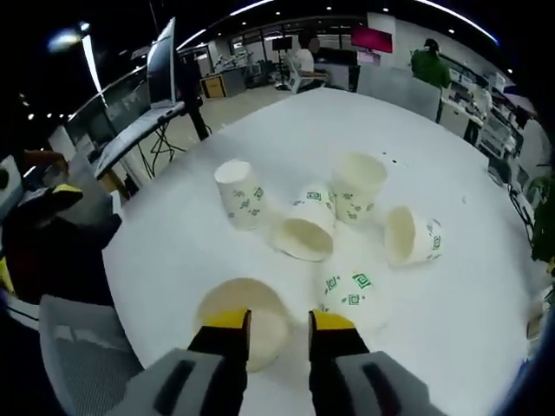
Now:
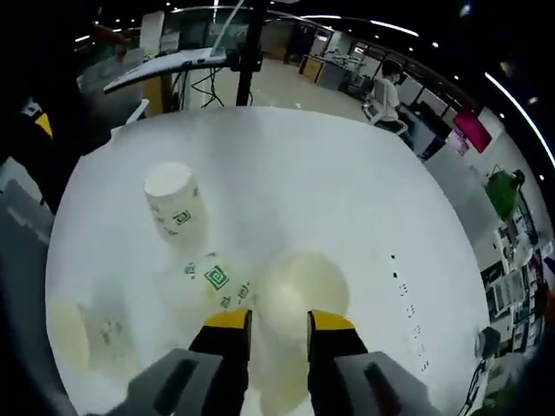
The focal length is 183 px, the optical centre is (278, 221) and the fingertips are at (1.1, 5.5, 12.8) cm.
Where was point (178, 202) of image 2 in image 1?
[251, 181]
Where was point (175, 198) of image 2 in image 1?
[248, 179]
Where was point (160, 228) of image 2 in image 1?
[243, 216]
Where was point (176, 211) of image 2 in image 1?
[254, 187]
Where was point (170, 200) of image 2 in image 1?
[246, 181]
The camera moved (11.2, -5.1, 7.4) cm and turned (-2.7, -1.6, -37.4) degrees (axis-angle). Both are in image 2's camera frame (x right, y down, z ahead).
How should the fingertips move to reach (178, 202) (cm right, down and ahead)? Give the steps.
In image 1: (251, 181)
Lens distortion: too large to triangulate
Depth by eye ≈ 15.5 cm
Right of the camera ≈ -9.5 cm
Down from the camera ≈ -1.9 cm
From the fingertips = (right, down, depth) − fingertips = (-9.5, -1.9, 15.5) − (1.1, 5.5, 12.8) = (-10.6, -7.4, 2.7) cm
Would closing now pinch that exact spot? no
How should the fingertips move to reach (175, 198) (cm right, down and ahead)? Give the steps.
In image 1: (248, 179)
Lens distortion: too large to triangulate
Depth by eye ≈ 15.0 cm
Right of the camera ≈ -9.5 cm
Down from the camera ≈ -2.1 cm
From the fingertips = (right, down, depth) − fingertips = (-9.5, -2.1, 15.0) − (1.1, 5.5, 12.8) = (-10.6, -7.6, 2.2) cm
Would closing now pinch that exact spot? no
